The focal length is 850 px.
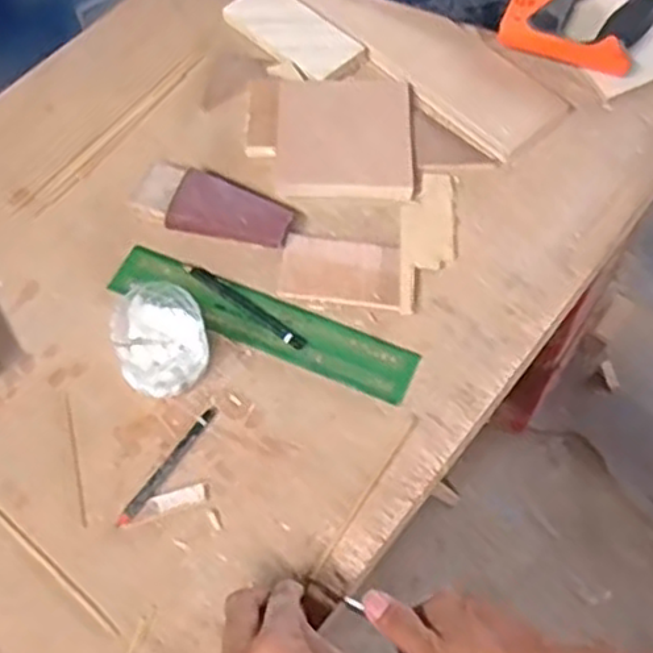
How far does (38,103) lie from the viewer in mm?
757

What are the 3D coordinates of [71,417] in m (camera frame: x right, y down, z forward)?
(-0.189, 0.068, 0.632)

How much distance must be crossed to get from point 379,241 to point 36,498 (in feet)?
1.082

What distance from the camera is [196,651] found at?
22.01 inches

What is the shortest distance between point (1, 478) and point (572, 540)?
1.030 m

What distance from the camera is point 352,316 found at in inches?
26.50

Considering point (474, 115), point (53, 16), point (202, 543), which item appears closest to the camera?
point (202, 543)

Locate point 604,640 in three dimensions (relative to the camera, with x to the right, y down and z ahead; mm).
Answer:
(433, 488, 1336)

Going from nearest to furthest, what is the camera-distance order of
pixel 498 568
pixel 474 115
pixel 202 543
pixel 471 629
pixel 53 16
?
pixel 471 629, pixel 202 543, pixel 474 115, pixel 53 16, pixel 498 568

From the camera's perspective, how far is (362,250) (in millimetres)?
695

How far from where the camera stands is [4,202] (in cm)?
71.8

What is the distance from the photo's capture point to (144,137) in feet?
2.463

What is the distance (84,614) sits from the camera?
566 mm

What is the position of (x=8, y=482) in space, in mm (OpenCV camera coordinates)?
(-226, 111, 607)

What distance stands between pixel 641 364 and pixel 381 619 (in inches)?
43.38

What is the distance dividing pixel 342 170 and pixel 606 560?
0.937 metres

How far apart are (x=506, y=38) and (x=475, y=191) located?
16.9 cm

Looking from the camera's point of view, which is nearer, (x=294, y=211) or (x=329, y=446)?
(x=329, y=446)

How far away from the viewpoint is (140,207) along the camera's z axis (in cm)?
70.6

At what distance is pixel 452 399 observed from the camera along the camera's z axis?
25.20 inches

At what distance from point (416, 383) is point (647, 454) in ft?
3.036

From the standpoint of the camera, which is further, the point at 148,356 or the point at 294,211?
the point at 294,211

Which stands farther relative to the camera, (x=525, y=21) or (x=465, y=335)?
(x=525, y=21)
